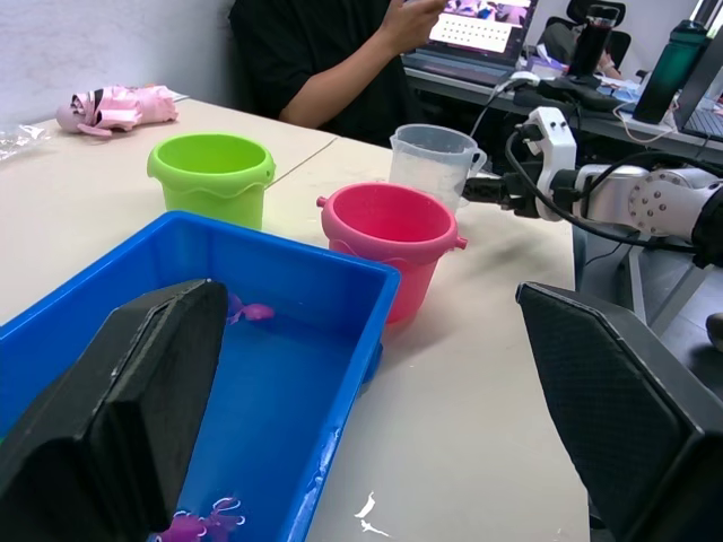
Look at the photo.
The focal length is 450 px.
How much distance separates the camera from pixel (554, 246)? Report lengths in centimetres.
56.0 centimetres
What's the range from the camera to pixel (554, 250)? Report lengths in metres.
0.554 metres
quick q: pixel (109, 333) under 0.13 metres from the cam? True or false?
true
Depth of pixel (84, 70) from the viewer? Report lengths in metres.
0.721 metres
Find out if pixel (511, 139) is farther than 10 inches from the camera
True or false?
true
